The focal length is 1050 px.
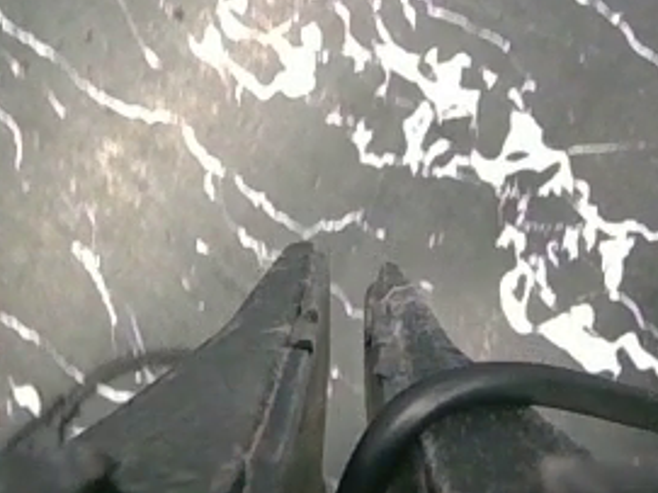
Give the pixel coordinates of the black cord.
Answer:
(440, 384)

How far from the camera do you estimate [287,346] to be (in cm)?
10.6

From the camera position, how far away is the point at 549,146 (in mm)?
366

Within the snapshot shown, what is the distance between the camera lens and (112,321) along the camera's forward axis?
334mm

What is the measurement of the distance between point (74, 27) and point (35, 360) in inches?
4.15

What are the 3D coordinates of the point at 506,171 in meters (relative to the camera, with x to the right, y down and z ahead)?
(0.062, -0.027, 0.363)

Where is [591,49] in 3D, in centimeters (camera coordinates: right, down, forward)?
(9.5, -7.1, 37.1)

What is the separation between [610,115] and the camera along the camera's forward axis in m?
0.372

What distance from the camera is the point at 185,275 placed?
339 millimetres

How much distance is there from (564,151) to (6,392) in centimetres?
20.1

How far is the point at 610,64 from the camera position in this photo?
0.372m

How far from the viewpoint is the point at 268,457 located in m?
0.083

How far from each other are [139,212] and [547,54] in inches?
6.01

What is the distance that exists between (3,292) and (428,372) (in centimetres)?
25.3

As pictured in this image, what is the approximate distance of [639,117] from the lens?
1.226 ft

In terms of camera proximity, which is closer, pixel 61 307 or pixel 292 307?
pixel 292 307
